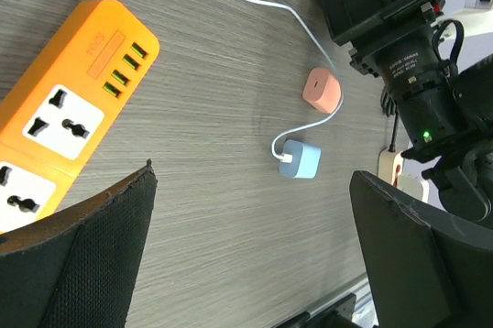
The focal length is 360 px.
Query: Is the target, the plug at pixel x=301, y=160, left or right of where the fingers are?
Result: Right
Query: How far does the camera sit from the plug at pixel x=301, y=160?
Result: 0.410 meters
